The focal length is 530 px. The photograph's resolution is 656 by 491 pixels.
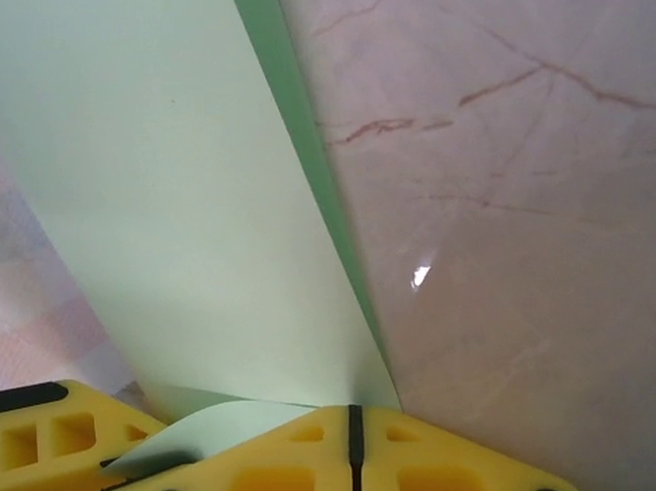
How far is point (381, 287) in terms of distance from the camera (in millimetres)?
78

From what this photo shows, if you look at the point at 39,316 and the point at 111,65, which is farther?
the point at 39,316

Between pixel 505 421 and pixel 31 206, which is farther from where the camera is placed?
pixel 31 206

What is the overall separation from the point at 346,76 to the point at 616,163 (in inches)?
1.32

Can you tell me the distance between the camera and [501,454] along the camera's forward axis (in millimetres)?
76

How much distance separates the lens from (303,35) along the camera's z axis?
0.069 m

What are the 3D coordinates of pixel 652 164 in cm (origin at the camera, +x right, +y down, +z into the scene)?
(3.0, -0.8, 4.8)

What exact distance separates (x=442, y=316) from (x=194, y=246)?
51 millimetres

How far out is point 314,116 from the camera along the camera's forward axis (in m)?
0.073

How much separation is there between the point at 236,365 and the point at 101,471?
0.168 feet

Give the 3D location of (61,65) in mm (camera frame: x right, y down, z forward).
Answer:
(-50, -34, 101)

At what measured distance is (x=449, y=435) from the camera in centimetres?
7.7

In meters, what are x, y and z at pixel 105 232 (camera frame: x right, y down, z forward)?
(-0.052, -0.003, 0.125)

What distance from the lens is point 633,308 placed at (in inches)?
2.15

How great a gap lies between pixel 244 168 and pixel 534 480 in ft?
0.194

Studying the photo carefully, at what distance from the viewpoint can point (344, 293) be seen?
0.082 meters

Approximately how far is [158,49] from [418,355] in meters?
0.062

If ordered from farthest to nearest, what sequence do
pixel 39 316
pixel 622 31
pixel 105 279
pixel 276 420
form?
pixel 39 316 > pixel 105 279 > pixel 276 420 > pixel 622 31

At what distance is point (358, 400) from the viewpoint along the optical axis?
91mm

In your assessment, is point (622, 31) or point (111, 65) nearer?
point (622, 31)

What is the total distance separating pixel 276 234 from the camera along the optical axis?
0.085m

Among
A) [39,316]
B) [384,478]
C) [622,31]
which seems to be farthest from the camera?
[39,316]
